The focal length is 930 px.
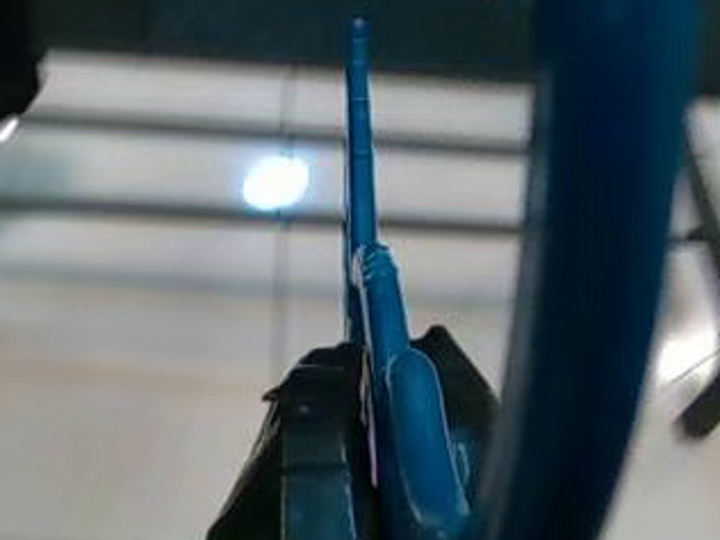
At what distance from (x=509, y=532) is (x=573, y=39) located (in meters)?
0.03

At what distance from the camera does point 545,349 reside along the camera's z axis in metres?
0.06

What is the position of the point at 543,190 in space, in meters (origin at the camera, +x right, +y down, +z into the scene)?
(0.011, -0.005, 0.057)

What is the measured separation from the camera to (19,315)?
86.4 centimetres

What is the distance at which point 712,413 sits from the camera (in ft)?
2.83

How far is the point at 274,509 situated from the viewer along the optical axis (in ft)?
0.23

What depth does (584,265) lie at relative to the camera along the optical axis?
2.18 inches

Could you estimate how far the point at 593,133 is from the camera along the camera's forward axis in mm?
55

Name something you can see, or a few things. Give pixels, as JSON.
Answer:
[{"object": "blue hanger", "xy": [604, 71]}]

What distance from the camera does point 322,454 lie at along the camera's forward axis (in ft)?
0.24

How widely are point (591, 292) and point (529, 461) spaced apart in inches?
0.43

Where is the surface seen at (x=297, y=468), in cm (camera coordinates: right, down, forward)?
(-0.5, 1.6, 7.4)

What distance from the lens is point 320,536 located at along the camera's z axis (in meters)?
0.07
